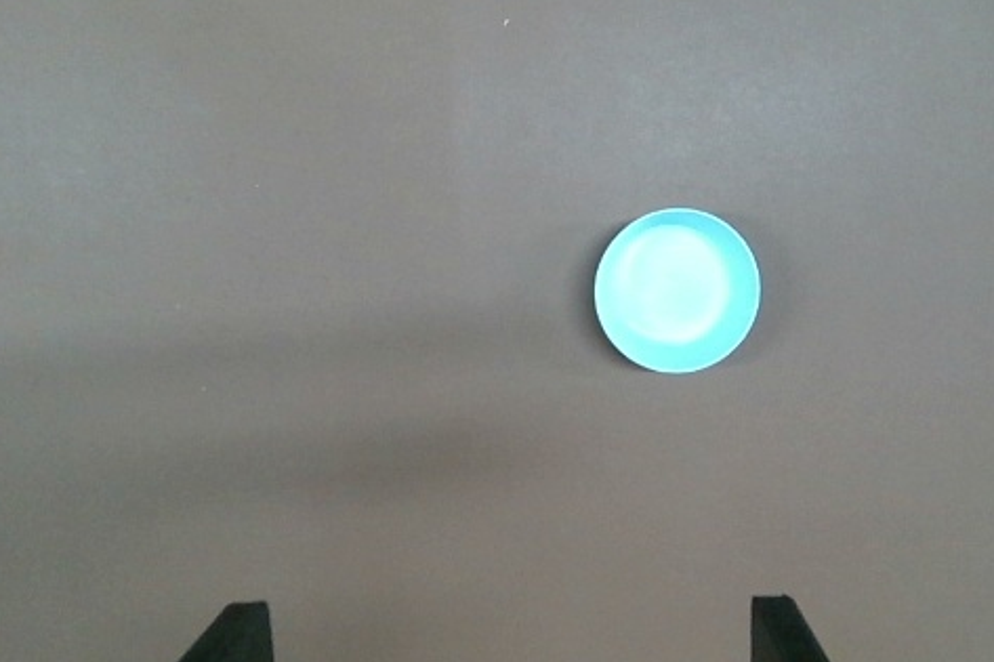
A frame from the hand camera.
To move the blue bowl at pixel <677, 288> off the picture by the shortest route, should it be slid right or left?
Right.
Of the right or left border of the picture, which does the blue bowl at pixel <677, 288> sit away from?
Left.
